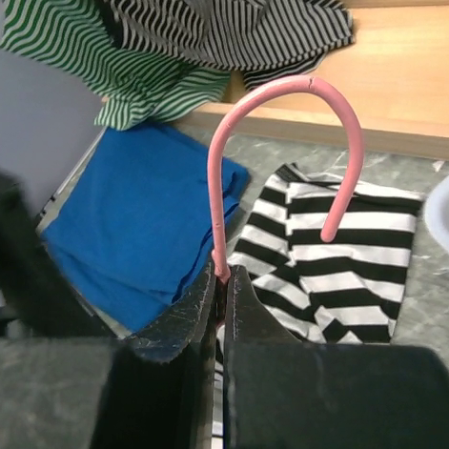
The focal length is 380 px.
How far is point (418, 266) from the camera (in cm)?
41.2
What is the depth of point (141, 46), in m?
0.420
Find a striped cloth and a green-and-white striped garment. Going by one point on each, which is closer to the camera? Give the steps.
Striped cloth: pixel (270, 40), depth ~ 54.1 cm
Green-and-white striped garment: pixel (62, 33), depth ~ 43.8 cm
Depths: 43.8 < 54.1
Closer: green-and-white striped garment
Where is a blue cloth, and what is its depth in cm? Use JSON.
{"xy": [128, 238], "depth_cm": 53.5}
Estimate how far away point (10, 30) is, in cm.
39.3
